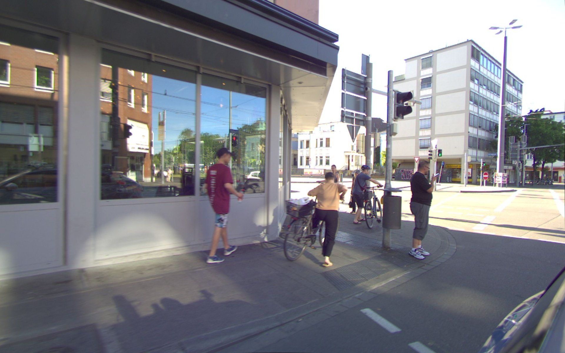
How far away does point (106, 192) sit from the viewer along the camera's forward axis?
7.82 meters

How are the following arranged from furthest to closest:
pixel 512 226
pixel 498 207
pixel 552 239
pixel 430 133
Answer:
pixel 430 133, pixel 498 207, pixel 512 226, pixel 552 239

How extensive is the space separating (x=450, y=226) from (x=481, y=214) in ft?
10.9

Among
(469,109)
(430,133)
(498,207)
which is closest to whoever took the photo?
(498,207)

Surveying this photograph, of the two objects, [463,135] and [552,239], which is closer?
[552,239]

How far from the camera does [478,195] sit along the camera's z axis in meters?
17.9

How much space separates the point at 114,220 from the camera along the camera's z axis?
4237 millimetres

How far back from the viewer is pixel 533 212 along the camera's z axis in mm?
11259

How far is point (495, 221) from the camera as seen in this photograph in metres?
9.17

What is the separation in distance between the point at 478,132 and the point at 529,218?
3977 cm

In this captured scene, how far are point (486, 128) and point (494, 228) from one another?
45.7 m

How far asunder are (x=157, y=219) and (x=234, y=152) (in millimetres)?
1577

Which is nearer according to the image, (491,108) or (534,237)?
(534,237)

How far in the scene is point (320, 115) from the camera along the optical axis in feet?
35.0

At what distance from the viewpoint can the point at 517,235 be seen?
722 cm

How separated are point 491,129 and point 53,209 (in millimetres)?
56689

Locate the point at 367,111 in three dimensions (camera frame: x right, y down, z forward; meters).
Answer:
(3.88, -2.57, 12.74)

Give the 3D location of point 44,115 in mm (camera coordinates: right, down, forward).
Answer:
(-7794, -1853, 9734)

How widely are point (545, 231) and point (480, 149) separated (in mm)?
42899

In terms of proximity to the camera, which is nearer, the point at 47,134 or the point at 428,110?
the point at 47,134

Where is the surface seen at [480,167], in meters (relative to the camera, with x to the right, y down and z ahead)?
(31.65, -0.89, 45.83)

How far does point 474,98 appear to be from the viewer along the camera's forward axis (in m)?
41.1

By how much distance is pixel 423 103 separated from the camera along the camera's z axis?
150ft
